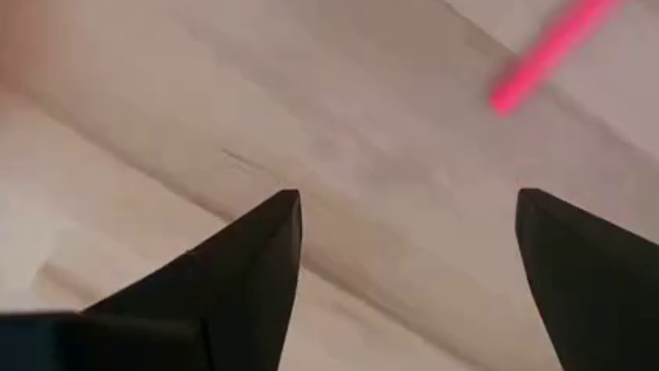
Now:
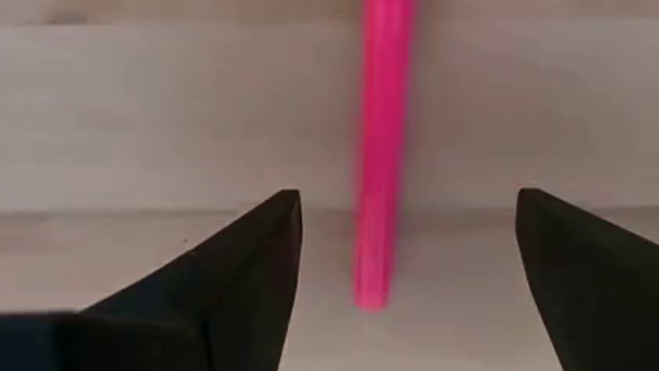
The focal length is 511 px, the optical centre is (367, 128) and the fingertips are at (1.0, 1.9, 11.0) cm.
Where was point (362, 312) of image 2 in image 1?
[492, 113]
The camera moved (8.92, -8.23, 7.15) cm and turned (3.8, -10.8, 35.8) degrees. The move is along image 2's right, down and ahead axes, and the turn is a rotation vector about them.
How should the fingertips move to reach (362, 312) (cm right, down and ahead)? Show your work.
In image 1: (492, 113)
Lens distortion: small
With the camera's turn undone = (492, 113) rotated by (-3.8, 10.8, -35.8) degrees = (568, 40)
Parallax in y = 40 − 312 = -272 px
Pixels from centre = 40 − 128 = -88 px
Depth = (focal length × move down − pixels from centre × move ahead) / parallax = (511 × (-8.23) − (-88) × 7.15) / (-272) = (-4205.53 − (-629.2)) / (-272) = -3576.33 / (-272) = 13.1 cm
Right of the camera = (x − centre x) × depth / focal length = (362 − 367) × 13.1 / 511 = -0.1 cm
Down from the camera = (y − centre y) × depth / focal length = (312 − 128) × 13.1 / 511 = 4.7 cm
Offset = (right, down, depth) − fingertips = (-0.1, 4.7, 13.1) − (1.0, 1.9, 11.0) = (-1.1, 2.8, 2.1) cm
Between the fingers? no
